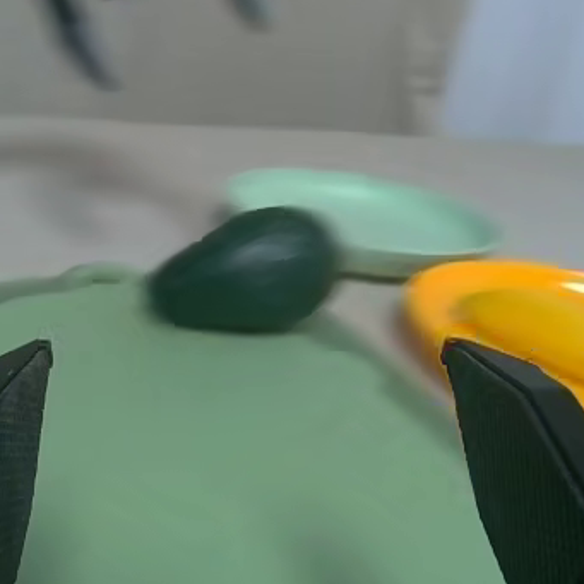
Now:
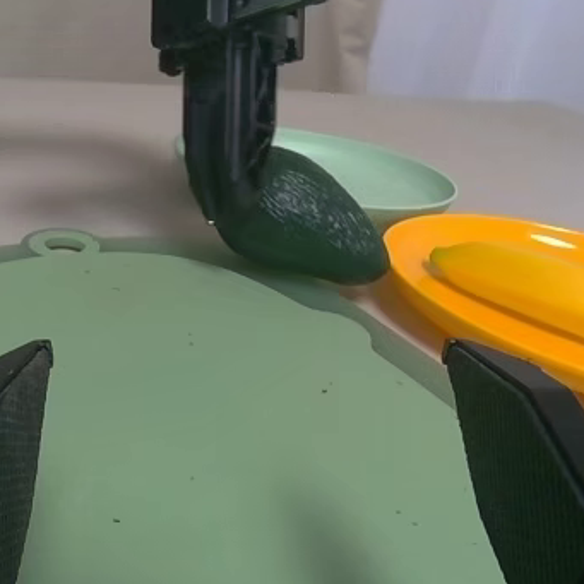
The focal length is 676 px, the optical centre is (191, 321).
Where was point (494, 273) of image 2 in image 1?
[520, 319]
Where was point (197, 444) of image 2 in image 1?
[195, 469]
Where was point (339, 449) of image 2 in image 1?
[332, 482]
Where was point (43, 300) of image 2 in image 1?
[75, 329]
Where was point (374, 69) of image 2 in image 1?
[444, 110]
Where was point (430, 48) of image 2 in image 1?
[504, 90]
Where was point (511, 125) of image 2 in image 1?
[579, 170]
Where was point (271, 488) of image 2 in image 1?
[258, 514]
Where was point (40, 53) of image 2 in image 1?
[114, 95]
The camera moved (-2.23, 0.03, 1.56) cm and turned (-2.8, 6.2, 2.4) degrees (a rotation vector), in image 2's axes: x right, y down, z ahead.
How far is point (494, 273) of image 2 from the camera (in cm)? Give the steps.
In image 1: (520, 319)
Lens distortion: small
Without the rotation = (520, 319) rotated by (2.8, -6.2, -2.4) degrees = (433, 275)
Disparity in x = 433 - 494 = -61 px
Pixels from centre = 433 - 191 = 242 px
Depth = (focal length * move right - pixels from centre * move ahead) / disparity = (676 * (-2.23) - 242 * 1.56) / (-61) = (-1507.48 - 377.52) / (-61) = -1885 / (-61) = 30.9 cm
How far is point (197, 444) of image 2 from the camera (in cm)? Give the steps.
In image 1: (195, 469)
Lens distortion: small
Without the rotation = (195, 469) rotated by (2.8, -6.2, -2.4) degrees = (127, 437)
Disparity in x = 127 - 197 = -70 px
Pixels from centre = 127 - 191 = -64 px
Depth = (focal length * move right - pixels from centre * move ahead) / disparity = (676 * (-2.23) - (-64) * 1.56) / (-70) = (-1507.48 - (-99.84)) / (-70) = -1407.64 / (-70) = 20.1 cm
